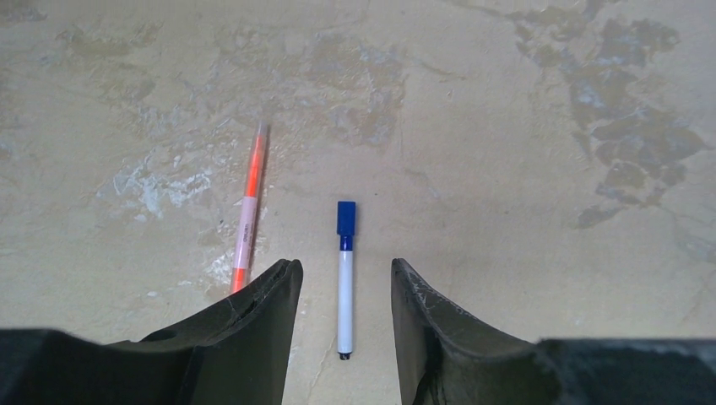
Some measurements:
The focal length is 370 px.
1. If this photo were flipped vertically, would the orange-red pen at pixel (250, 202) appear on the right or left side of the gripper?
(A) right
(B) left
(B) left
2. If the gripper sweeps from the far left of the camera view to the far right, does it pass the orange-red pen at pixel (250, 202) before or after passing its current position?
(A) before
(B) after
(A) before
